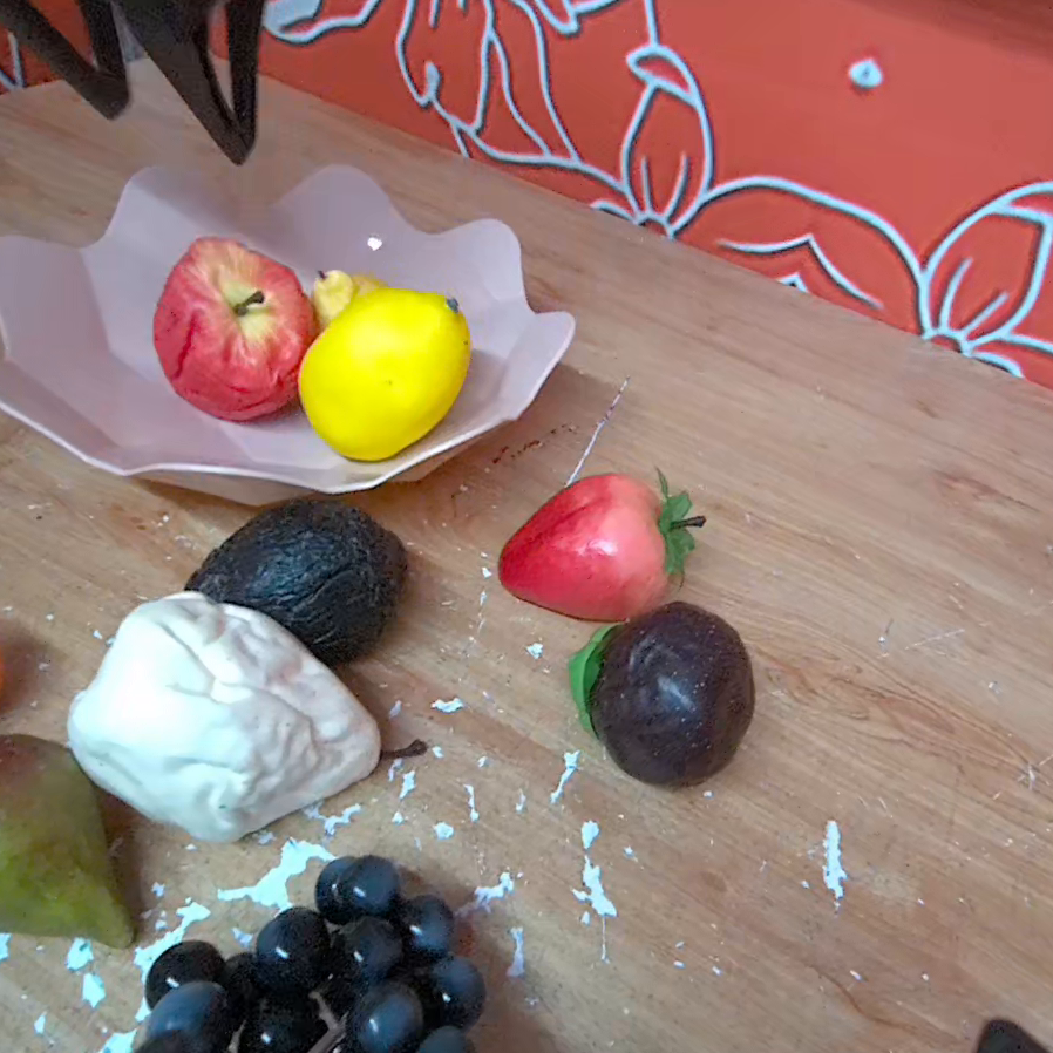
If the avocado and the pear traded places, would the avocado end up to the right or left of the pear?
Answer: Left
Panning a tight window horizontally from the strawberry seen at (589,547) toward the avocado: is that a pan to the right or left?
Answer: Left
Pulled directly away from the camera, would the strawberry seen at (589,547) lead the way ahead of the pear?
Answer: Yes
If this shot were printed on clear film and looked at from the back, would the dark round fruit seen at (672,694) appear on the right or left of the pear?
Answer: Left
